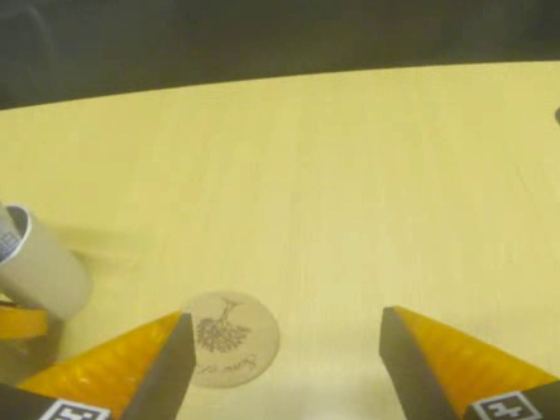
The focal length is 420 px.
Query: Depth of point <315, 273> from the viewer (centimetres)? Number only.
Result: 33.1
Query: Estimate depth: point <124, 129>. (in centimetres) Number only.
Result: 52.5
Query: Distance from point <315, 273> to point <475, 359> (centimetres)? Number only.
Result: 22.2
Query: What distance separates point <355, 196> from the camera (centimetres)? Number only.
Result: 37.9
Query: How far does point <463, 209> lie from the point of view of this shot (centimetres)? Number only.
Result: 34.4
